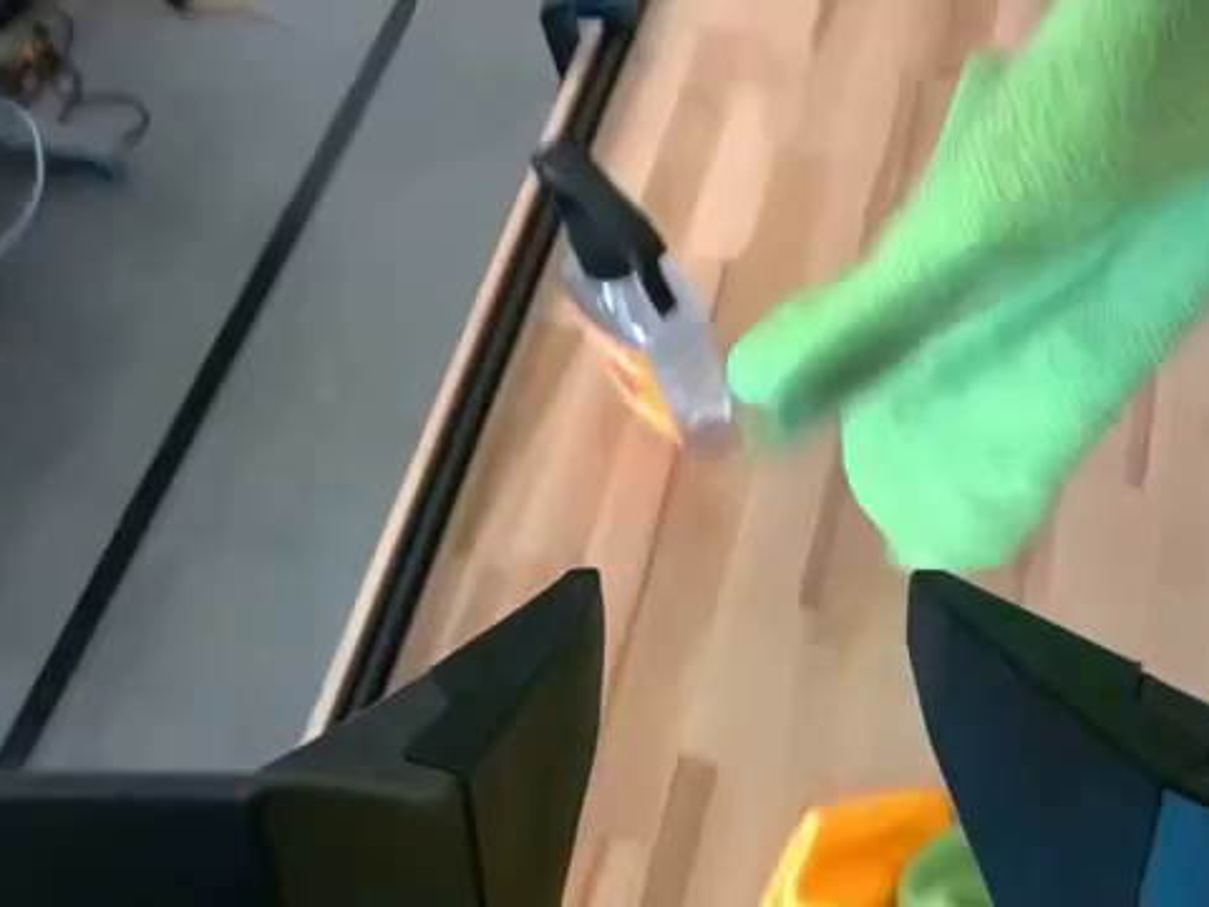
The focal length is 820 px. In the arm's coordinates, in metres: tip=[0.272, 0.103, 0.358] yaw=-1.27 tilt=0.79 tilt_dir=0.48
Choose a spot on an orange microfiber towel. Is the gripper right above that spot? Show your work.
Orange microfiber towel: pixel (860, 840)
Spot straight below the gripper: (835, 776)
Gap right in the image ≈ 0.010 m
Gap up in the image ≈ -0.031 m
Image right, in the arm's axes = (cos(yaw), sin(yaw)) = (cos(-1.27), sin(-1.27)) = (0.296, -0.955)
Image up, in the arm's axes = (-sin(yaw), cos(yaw)) = (0.955, 0.296)
Move = gap right × image right + gap up × image up = 0.010 × (0.296, -0.955) + (-0.031) × (0.955, 0.296) = (-0.027, -0.019) m
Target = tip + move = (0.272, 0.103) + (-0.027, -0.019) = (0.245, 0.084) m
Length of the move = √((-0.027)² + (-0.019)²) = 0.033 m
Lined up (within 0.02 m)? 0.033 ≥ 0.02, so no
